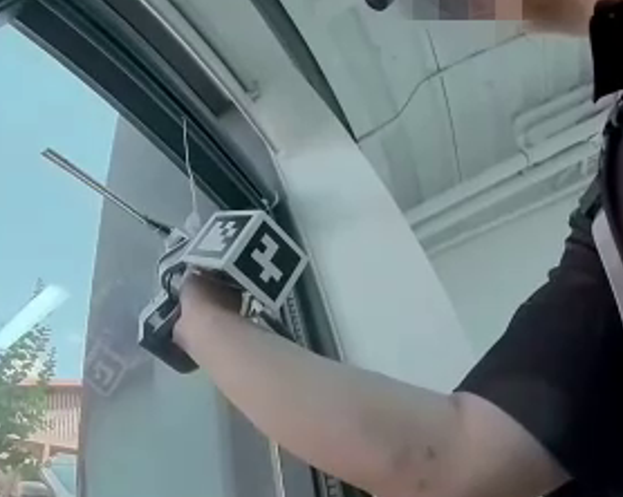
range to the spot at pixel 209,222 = 12.7 inches
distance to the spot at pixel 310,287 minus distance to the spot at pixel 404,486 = 20.6 inches
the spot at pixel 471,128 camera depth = 89.1 inches
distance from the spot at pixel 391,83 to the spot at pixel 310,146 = 44.3 inches
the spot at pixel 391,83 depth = 74.5 inches
